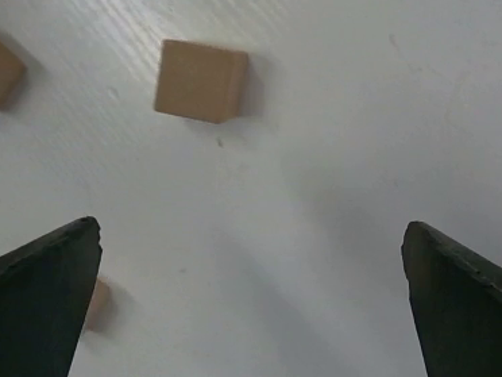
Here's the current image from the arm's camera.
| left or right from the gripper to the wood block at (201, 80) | left |
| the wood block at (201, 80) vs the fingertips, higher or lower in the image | higher |
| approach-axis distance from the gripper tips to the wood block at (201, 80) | 0.083 m |
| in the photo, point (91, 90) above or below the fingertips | above |
